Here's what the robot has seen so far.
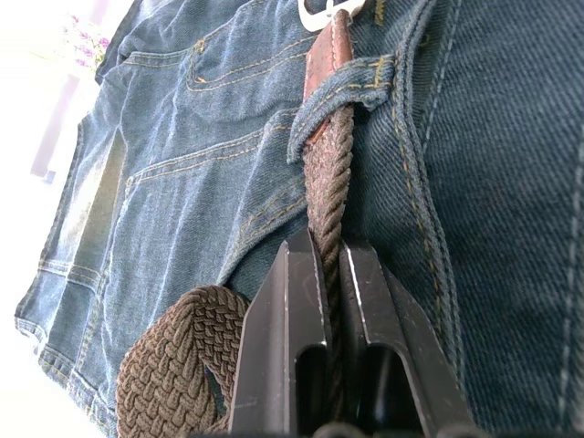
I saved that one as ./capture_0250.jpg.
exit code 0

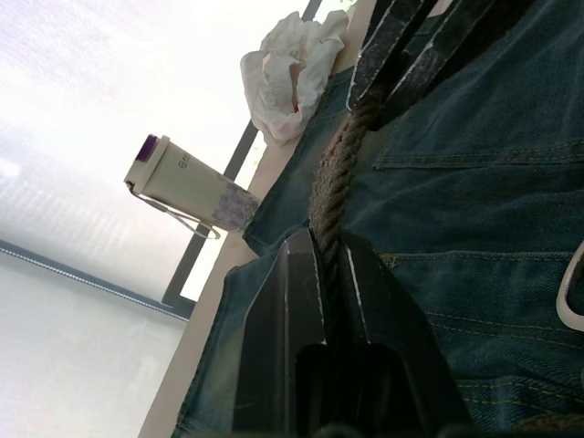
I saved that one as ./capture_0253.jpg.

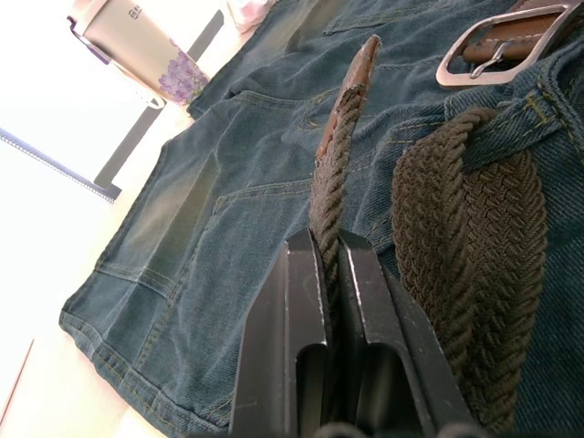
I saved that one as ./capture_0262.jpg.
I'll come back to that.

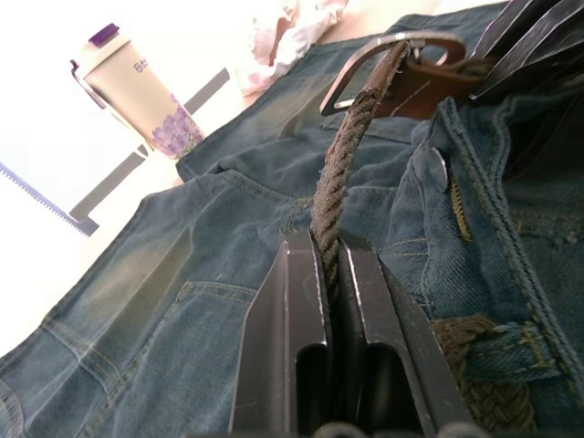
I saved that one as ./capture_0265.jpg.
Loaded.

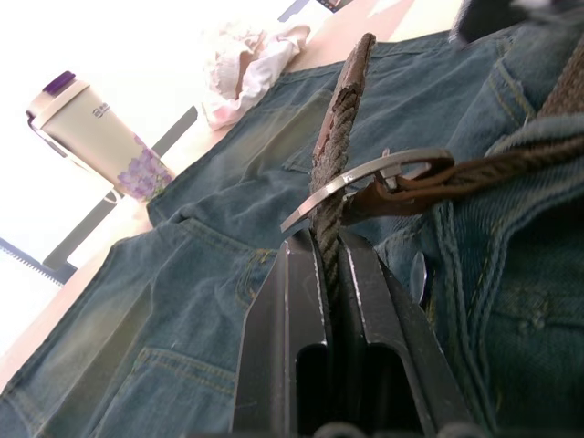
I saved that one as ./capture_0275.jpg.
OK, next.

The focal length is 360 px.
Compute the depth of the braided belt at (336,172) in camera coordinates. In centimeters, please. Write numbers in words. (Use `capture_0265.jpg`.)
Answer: Nine centimetres.
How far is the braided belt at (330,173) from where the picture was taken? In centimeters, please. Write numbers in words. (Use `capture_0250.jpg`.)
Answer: Nine centimetres.
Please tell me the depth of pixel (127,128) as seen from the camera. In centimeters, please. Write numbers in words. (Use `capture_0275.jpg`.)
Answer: Forty-five centimetres.
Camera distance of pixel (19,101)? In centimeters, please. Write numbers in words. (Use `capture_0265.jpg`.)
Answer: Sixty-two centimetres.
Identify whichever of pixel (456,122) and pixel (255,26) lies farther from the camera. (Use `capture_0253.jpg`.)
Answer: Pixel (255,26).
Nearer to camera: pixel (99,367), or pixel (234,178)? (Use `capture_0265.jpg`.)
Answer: Pixel (99,367).
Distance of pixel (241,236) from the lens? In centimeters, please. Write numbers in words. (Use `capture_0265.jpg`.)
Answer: Twenty-seven centimetres.
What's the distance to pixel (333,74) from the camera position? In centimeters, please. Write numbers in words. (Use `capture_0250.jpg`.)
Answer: Nine centimetres.
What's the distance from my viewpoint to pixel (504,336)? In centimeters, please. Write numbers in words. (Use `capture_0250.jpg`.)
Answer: Seven centimetres.
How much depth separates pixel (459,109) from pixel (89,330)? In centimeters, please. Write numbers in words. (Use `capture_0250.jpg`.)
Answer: Fifteen centimetres.
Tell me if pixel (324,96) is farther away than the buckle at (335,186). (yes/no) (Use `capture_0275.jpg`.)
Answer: Yes.
